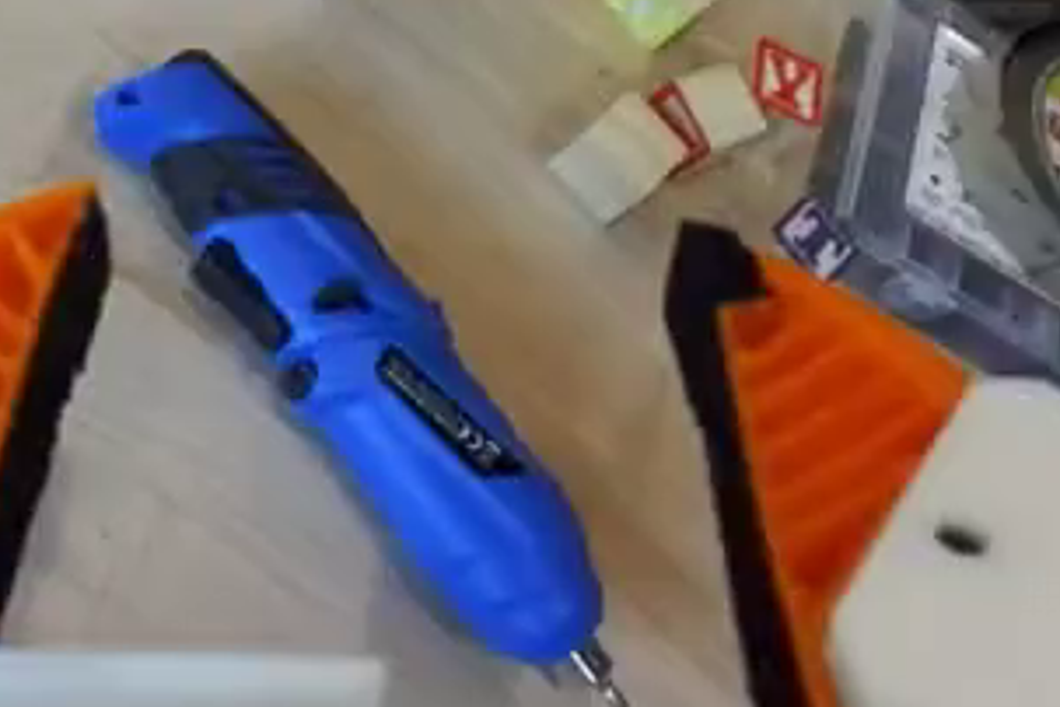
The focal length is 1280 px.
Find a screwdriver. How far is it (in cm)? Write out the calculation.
Position in the image: (348, 362)
Edge pixels: (151, 71), (618, 705)
Size in pixels = sqrt((618 - 151)^2 + (705 - 71)^2) = 787 px
Physical size: about 23.0 cm
Depth = focal length * physical size / size in pixels = 1280 * 23.0 / 787 = 37.4 cm
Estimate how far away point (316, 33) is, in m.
0.436
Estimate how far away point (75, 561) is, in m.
0.340
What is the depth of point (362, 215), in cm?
41.5
